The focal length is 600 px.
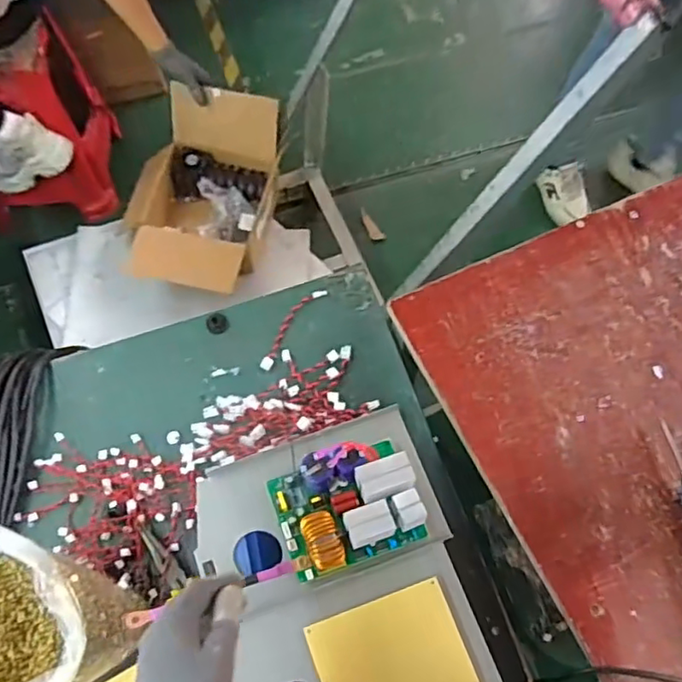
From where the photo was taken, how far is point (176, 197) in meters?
1.677

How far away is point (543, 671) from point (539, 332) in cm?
62.9

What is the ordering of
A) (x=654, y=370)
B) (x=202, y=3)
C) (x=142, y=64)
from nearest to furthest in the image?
1. (x=654, y=370)
2. (x=142, y=64)
3. (x=202, y=3)

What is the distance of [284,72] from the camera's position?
2.178 metres

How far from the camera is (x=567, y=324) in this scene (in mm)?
783

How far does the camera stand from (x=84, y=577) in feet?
2.078

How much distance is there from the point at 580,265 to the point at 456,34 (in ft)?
5.756

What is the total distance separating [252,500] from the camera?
2.184ft

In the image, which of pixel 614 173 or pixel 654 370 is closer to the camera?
pixel 654 370

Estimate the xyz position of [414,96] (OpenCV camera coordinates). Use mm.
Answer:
(257, -783, 2269)

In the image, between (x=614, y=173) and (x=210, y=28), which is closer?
(x=614, y=173)

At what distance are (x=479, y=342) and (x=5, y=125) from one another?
1.343 m

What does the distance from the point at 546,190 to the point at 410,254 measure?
1.502 feet

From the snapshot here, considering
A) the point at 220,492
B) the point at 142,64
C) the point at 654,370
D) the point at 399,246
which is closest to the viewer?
the point at 220,492

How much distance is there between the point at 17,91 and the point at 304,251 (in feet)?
2.367

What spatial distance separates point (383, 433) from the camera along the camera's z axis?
691 mm

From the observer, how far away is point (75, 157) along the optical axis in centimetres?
173.3

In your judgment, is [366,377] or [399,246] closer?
[366,377]

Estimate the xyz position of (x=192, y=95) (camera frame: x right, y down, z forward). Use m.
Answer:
(-0.338, -0.535, 1.569)

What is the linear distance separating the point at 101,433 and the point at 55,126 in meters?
1.124

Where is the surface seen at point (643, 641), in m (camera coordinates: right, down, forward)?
(0.333, 0.330, 0.589)

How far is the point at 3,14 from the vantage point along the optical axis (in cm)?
139.0

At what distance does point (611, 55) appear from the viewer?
3.327 feet
